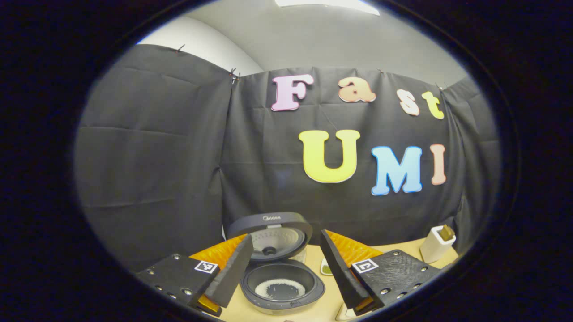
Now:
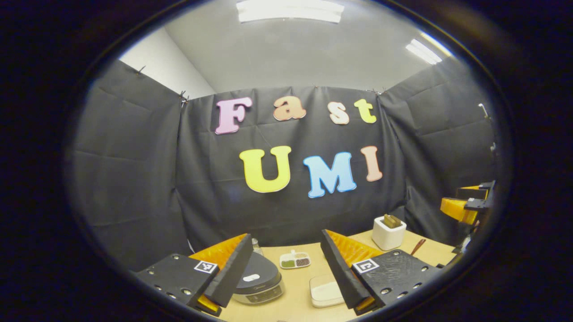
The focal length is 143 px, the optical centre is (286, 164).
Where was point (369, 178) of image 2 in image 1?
[433, 180]
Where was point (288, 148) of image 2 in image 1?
[357, 133]
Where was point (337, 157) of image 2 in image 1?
[408, 151]
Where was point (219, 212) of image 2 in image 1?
[266, 199]
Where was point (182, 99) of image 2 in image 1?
[233, 76]
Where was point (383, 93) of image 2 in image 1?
[446, 89]
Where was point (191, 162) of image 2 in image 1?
[241, 140]
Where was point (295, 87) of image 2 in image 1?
[359, 70]
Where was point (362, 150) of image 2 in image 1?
[431, 148]
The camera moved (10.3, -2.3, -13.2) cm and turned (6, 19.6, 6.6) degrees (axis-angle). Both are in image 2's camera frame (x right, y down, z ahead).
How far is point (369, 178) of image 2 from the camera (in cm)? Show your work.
Same point in image 1: (433, 180)
Lens distortion: too large to triangulate
Depth ≈ 96.4 cm
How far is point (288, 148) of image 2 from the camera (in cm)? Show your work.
Same point in image 1: (357, 133)
Lens distortion: too large to triangulate
Depth ≈ 99.0 cm
